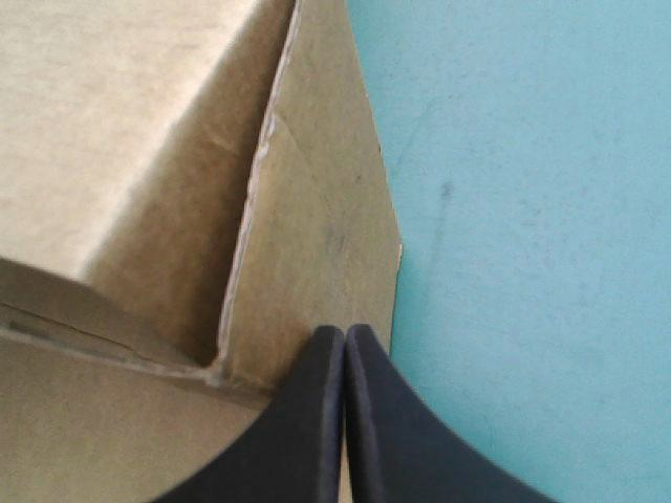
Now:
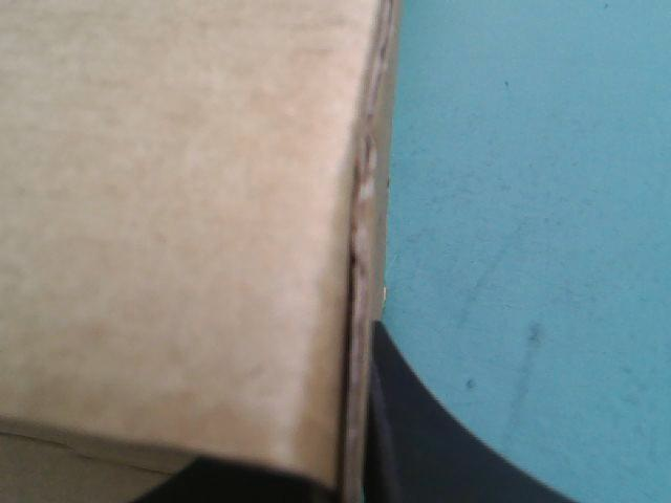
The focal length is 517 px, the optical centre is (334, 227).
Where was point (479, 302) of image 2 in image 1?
[401, 175]
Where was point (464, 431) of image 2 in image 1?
on the gripper
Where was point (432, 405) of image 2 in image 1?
on the gripper
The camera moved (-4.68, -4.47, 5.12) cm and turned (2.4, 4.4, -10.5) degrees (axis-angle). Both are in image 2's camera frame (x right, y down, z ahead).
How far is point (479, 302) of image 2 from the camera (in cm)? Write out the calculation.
Match in image 1: (401, 175)
Lens distortion: small
Without the rotation = (401, 175) rotated by (-2.4, -4.4, 10.5) degrees = (367, 206)
Shift in x = 367 - 479 = -112 px
Pixels from centre = 367 - 334 = 33 px
Depth = (focal length · move right - pixels from centre · move ahead) / shift = (517 · (-4.68) - 33 · 5.12) / (-112) = (-2419.56 - 168.96) / (-112) = -2588.52 / (-112) = 23.1 cm
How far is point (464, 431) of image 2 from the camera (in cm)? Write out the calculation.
Match in image 1: it moves with the camera, so can't triangulate
Depth ≈ 7.7 cm
